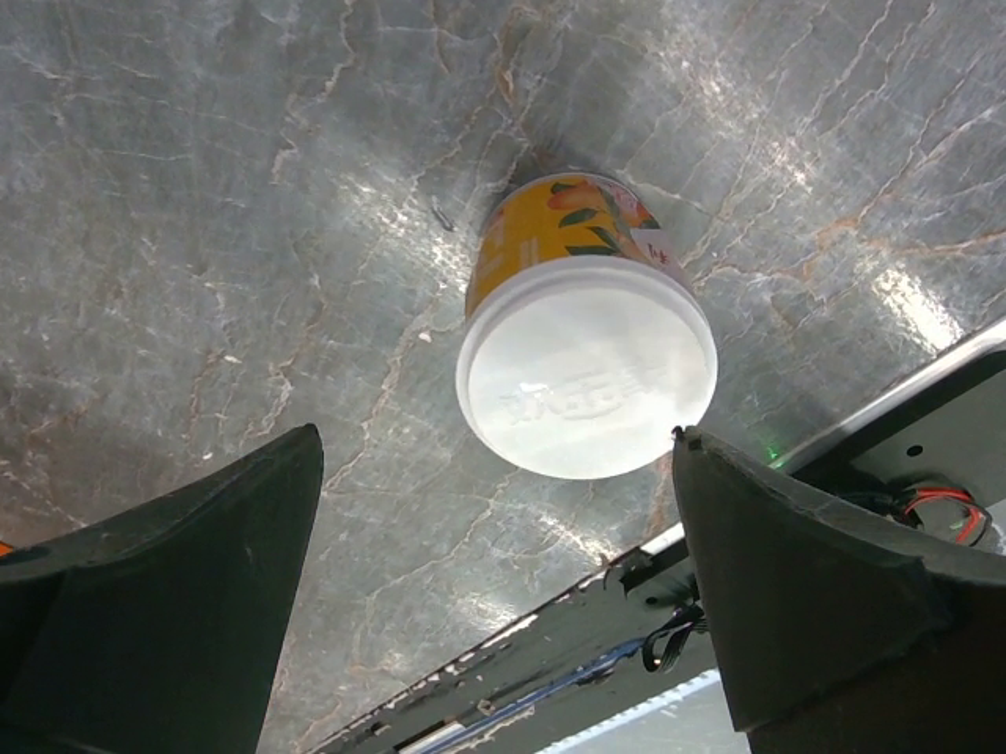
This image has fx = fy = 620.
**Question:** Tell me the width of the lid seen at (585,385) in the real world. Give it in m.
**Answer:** It's about 0.064 m across.

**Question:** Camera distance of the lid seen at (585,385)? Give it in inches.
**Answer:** It's about 6.0 in away.

